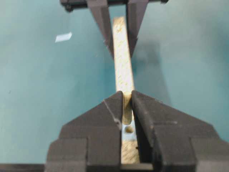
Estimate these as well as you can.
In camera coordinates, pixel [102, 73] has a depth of 12 in.
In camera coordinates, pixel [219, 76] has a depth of 11 in.
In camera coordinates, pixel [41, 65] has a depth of 14 in.
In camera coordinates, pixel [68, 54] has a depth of 14 in.
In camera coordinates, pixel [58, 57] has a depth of 14 in.
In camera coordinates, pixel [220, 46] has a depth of 13 in.
